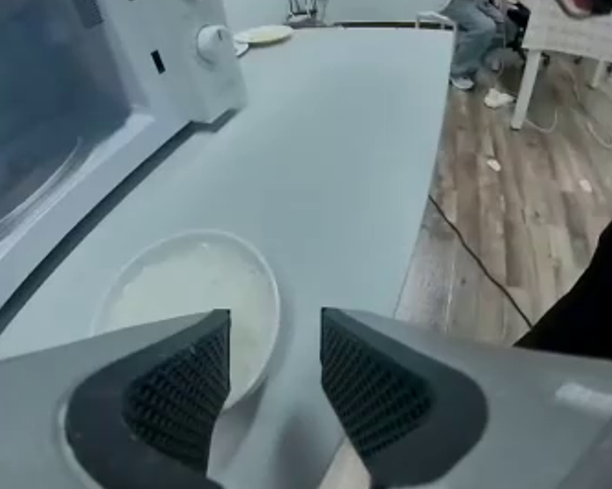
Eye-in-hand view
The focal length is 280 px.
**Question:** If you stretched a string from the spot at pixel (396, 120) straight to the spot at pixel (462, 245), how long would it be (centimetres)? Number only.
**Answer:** 95.8

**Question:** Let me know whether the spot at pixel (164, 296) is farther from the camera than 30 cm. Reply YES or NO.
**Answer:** NO

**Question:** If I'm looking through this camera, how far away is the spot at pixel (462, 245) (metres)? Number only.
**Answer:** 1.058

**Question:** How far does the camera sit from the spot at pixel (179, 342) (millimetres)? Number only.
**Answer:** 87

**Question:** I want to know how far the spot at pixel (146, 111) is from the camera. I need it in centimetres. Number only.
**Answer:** 24.8

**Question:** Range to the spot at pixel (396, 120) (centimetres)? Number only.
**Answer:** 27.0

